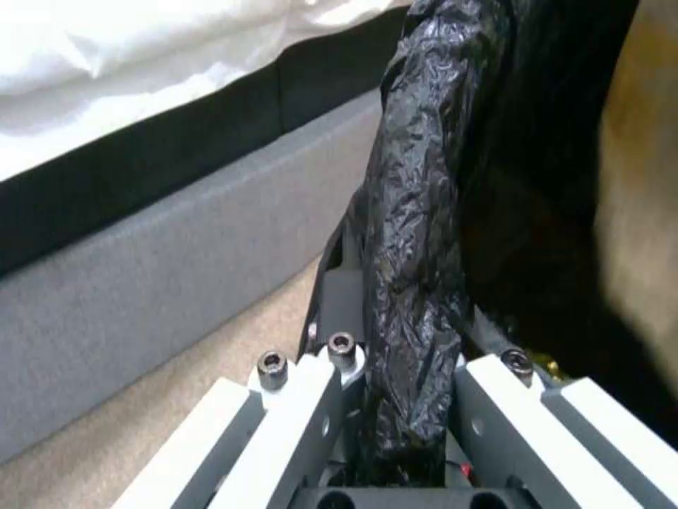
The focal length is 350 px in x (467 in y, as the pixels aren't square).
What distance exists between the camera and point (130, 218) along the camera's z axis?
393 mm

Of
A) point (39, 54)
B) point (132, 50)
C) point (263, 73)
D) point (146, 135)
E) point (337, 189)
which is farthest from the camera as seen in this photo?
point (337, 189)

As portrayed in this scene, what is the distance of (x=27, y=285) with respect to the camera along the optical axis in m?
0.341

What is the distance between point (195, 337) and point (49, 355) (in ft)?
0.559

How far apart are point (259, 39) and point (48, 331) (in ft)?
1.098

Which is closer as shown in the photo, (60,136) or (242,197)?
(60,136)

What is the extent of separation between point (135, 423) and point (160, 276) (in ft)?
0.477

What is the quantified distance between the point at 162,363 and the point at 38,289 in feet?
0.572

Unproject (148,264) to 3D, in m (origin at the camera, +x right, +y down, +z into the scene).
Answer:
(-0.235, 0.008, 0.420)

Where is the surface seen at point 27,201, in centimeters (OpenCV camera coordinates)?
(-28.6, -3.7, 31.3)

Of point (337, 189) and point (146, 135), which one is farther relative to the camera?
point (337, 189)

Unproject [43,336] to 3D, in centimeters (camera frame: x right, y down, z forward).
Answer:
(-32.1, 6.5, 36.9)

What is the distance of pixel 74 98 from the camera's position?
10.99 inches

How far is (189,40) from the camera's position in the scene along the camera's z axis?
0.327 m

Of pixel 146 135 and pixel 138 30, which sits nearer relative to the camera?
pixel 138 30

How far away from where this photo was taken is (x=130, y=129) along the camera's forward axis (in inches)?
13.96

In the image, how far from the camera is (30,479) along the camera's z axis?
392 mm

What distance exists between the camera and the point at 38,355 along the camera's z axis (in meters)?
0.373

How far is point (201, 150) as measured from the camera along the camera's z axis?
43.1 centimetres

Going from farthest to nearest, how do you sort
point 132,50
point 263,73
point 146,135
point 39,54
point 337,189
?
1. point 337,189
2. point 263,73
3. point 146,135
4. point 132,50
5. point 39,54

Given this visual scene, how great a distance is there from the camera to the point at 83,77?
0.277 meters

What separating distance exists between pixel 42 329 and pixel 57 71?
8.71 inches

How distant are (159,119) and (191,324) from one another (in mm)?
225
